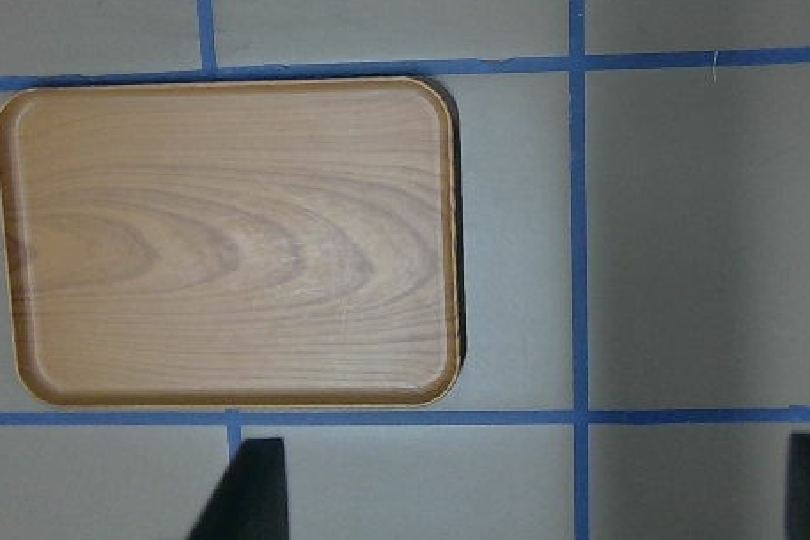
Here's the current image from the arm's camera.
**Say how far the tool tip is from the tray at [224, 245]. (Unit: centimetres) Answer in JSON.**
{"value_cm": 43}

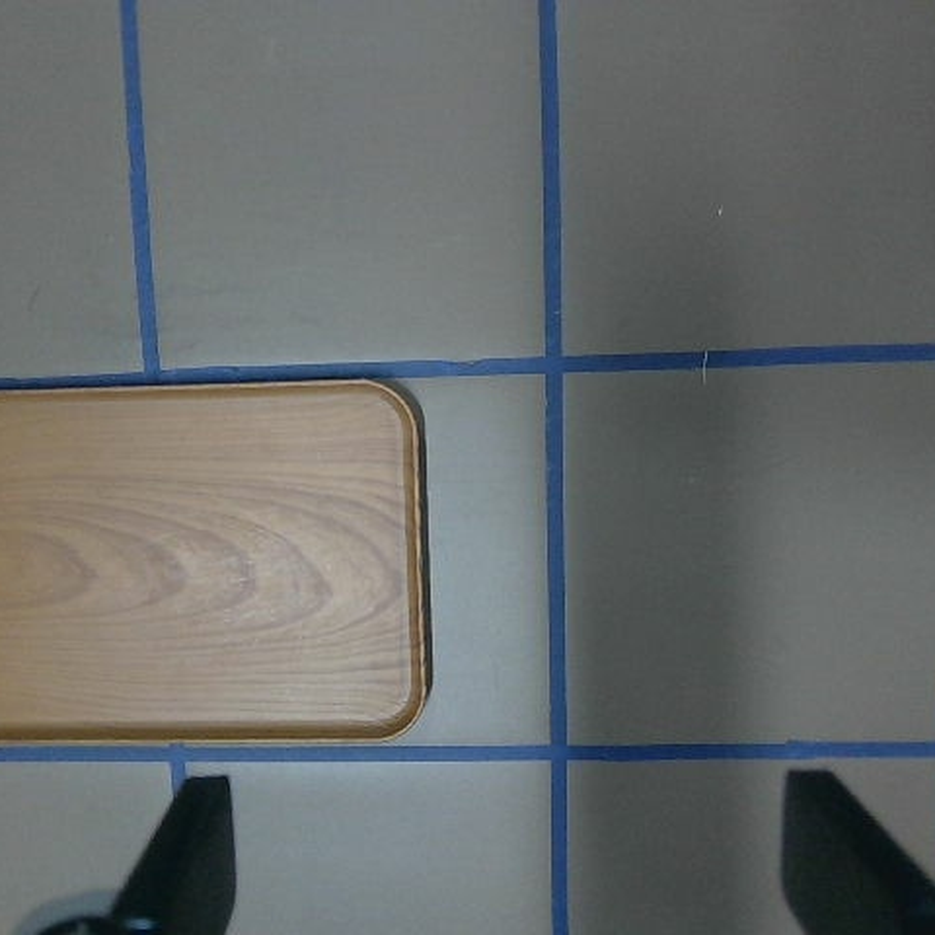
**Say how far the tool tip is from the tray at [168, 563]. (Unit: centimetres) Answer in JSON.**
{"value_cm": 43}

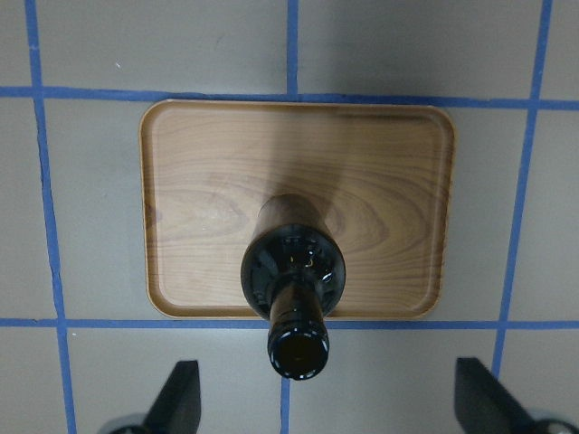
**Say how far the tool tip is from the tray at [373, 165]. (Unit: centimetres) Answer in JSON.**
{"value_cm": 29}

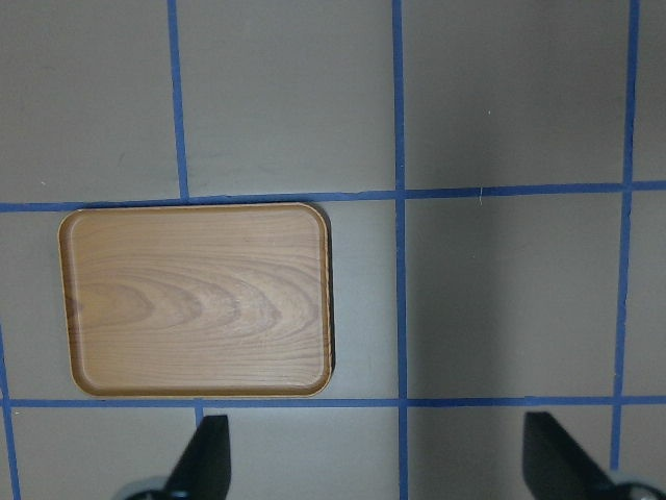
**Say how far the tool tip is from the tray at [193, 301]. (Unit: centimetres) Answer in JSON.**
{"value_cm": 43}

